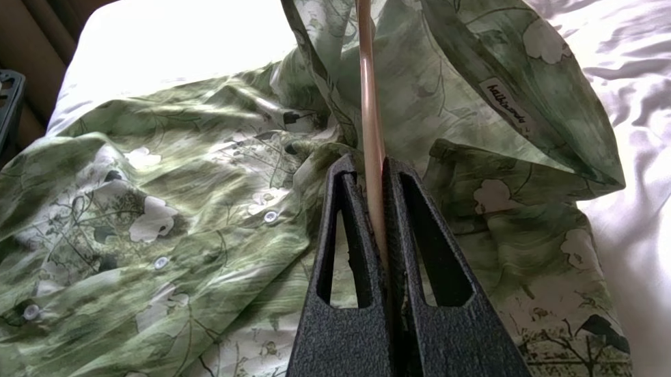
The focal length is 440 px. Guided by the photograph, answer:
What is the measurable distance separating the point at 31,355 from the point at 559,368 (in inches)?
14.72

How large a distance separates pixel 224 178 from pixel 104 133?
20.2 centimetres

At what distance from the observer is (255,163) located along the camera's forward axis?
45.2cm

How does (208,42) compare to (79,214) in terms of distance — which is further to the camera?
(208,42)

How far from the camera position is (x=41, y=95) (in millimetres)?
1324

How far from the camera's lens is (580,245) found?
321mm

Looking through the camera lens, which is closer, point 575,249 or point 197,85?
point 575,249

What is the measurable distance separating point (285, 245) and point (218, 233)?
0.074m

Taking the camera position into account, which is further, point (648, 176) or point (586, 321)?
point (648, 176)

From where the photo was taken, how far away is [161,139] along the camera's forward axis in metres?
0.514

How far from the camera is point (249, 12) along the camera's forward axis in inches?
28.28

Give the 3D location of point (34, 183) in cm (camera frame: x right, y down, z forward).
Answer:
(-32.6, -0.6, 47.4)

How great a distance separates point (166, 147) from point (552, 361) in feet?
1.418

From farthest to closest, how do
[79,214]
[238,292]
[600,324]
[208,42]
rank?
[208,42], [79,214], [238,292], [600,324]

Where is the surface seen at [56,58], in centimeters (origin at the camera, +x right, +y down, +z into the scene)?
(-86.9, -40.5, 136.3)

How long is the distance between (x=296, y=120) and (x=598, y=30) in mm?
412

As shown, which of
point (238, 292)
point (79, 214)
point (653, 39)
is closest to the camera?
point (238, 292)

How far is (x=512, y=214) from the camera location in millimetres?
346

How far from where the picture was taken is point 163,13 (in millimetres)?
742

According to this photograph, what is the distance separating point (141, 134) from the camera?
52.8cm

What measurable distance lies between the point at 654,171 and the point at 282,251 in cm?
33.6

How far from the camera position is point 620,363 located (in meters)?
0.261

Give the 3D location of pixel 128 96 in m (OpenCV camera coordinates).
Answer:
(-0.250, -0.111, 0.529)
